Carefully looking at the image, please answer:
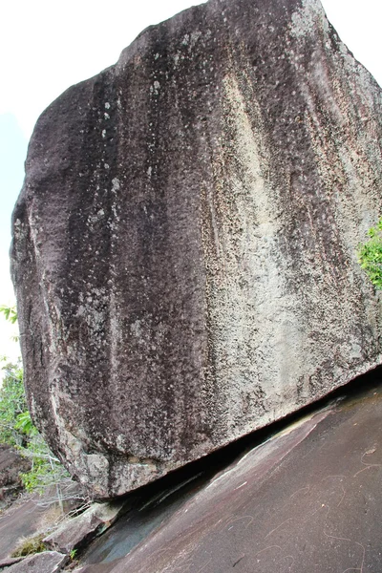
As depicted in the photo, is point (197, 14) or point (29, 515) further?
point (29, 515)

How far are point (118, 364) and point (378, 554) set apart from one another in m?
3.29

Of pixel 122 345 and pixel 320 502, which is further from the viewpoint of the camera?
pixel 122 345

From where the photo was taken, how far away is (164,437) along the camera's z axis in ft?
17.5

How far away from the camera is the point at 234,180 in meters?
5.52

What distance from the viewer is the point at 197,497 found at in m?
5.17

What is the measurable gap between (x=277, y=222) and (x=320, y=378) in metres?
1.70

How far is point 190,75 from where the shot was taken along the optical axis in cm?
568

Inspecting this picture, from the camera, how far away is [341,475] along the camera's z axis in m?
3.50

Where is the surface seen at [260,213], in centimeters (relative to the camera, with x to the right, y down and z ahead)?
(75, -79, 546)

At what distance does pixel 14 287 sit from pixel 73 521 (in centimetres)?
324

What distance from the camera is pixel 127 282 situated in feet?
17.8

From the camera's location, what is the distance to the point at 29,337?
5.82m

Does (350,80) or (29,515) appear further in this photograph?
(29,515)

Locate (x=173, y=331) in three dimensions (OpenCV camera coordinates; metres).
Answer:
(-0.19, 0.48, 5.38)

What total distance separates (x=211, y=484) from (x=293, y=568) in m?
2.47

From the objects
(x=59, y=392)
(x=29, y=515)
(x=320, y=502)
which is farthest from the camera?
(x=29, y=515)

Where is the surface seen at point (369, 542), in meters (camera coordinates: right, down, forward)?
(0.96, 1.38, 2.72)

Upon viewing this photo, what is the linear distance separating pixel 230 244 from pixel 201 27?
248cm

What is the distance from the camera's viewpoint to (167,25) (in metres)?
5.75

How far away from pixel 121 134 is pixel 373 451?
409 cm

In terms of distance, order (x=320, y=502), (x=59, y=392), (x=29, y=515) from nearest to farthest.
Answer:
(x=320, y=502)
(x=59, y=392)
(x=29, y=515)

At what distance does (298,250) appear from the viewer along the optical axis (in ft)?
17.6
